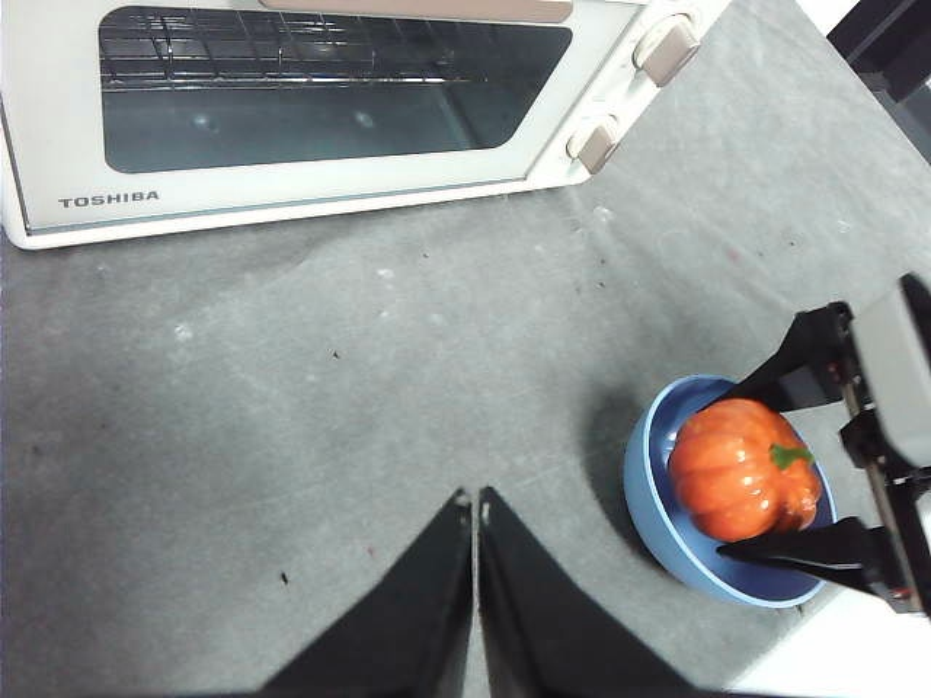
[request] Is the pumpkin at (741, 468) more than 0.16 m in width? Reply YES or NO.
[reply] NO
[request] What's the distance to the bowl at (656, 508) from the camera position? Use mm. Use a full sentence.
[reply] Relative to the camera, the bowl at (656, 508) sits at a depth of 353 mm.
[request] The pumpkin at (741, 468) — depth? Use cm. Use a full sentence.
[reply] In this image, the depth of the pumpkin at (741, 468) is roughly 34.8 cm.
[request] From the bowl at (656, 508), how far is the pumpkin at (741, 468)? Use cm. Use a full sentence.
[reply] The vector from the bowl at (656, 508) to the pumpkin at (741, 468) has a length of 4.8 cm.
